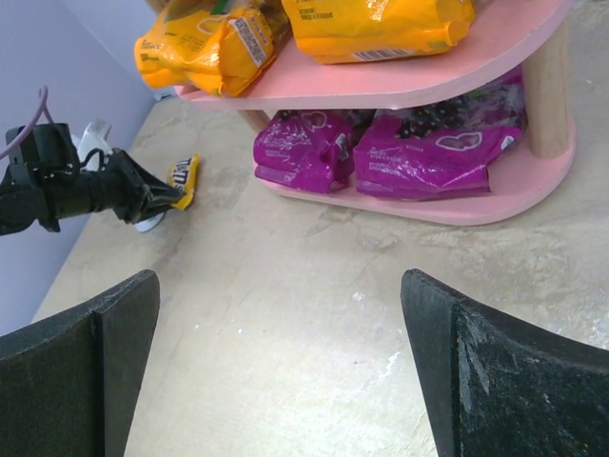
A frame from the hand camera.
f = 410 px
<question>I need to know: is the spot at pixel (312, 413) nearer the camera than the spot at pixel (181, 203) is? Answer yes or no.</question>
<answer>Yes.</answer>
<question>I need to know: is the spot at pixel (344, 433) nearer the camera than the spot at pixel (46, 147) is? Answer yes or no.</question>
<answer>Yes.</answer>
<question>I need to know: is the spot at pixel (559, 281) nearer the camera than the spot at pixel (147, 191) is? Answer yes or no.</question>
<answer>Yes.</answer>
